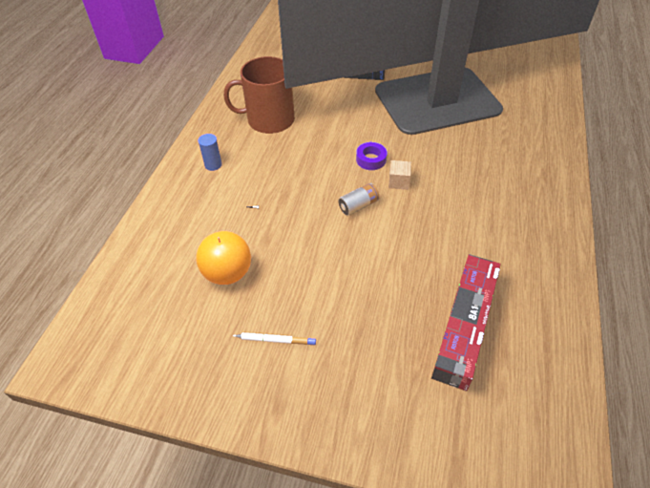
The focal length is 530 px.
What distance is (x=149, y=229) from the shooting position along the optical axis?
0.852 metres

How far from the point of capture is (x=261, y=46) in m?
1.194

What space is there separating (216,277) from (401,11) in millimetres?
536

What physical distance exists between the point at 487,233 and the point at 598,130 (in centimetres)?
147.9

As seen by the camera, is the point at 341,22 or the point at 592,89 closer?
the point at 341,22

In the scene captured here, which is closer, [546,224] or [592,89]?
[546,224]

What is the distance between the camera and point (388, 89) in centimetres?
106.8

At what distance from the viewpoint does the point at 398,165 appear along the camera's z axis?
2.916 feet

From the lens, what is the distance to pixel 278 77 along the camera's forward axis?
1003mm

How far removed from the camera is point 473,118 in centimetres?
100.6

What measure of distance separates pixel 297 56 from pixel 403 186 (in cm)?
28.2

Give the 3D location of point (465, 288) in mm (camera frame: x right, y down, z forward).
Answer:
(193, 62, 726)

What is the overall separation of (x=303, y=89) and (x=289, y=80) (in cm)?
17.9

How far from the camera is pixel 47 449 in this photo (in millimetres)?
1288

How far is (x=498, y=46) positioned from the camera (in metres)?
0.996

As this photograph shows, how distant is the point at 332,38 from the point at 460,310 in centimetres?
49.5

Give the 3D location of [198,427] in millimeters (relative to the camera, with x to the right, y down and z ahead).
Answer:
(-155, 224, 650)

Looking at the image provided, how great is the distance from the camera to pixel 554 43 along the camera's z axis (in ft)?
3.898

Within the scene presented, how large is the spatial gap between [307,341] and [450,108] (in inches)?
22.53

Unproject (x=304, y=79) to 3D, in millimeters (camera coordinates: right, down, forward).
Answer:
(-37, -287, 921)
